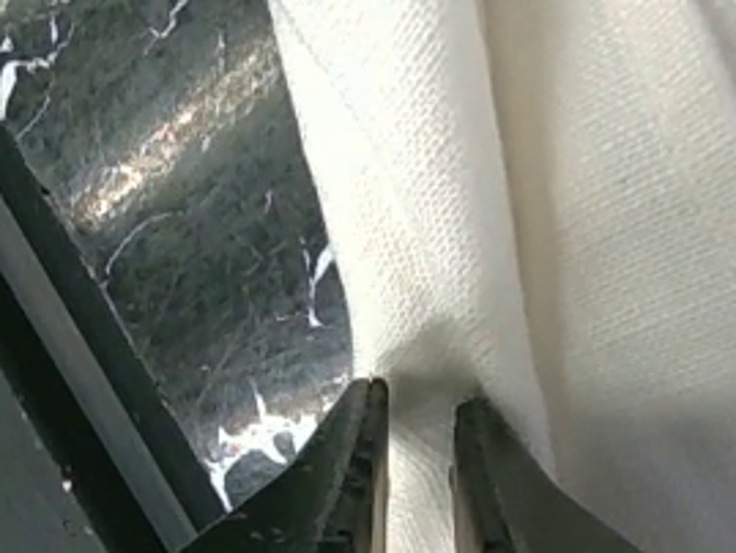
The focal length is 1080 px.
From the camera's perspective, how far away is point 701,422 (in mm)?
124

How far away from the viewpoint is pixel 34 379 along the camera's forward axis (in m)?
0.23

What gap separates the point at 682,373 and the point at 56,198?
12.2 cm

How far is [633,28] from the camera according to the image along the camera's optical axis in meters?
0.12

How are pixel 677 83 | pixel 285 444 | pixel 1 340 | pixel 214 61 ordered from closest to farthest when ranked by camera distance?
pixel 677 83, pixel 214 61, pixel 285 444, pixel 1 340

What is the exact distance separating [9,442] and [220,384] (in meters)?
0.07

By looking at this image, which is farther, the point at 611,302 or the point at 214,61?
the point at 214,61

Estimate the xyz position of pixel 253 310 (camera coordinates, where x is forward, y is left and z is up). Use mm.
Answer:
(177, 19, -6)

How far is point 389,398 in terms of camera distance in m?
0.15

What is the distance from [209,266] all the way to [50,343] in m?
0.06

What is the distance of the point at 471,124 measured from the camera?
12.6 cm

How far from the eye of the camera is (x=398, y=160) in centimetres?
13.3

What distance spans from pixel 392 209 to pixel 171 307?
6.5 cm

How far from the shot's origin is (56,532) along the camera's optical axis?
0.24m

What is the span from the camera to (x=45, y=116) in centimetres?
19.1

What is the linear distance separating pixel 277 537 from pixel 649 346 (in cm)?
5.4

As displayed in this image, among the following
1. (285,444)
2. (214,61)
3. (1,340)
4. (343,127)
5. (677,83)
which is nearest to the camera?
(677,83)

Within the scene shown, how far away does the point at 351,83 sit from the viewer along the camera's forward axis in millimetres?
135

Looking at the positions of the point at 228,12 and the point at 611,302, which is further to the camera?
the point at 228,12

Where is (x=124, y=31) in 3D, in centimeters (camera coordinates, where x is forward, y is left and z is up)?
(17.2, 3.8, 3.9)

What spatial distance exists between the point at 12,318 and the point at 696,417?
0.15 m

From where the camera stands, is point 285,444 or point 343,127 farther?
point 285,444

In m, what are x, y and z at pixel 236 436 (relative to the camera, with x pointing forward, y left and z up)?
(0.192, 0.023, -0.028)
